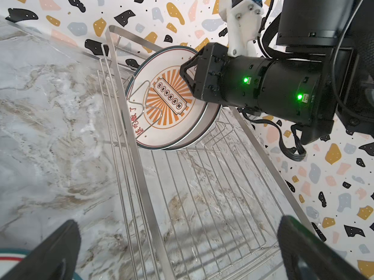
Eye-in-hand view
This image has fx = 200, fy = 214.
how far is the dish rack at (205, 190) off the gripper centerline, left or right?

It's 5.3 cm to the right.

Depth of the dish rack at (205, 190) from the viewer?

Roughly 39.9 cm from the viewpoint.

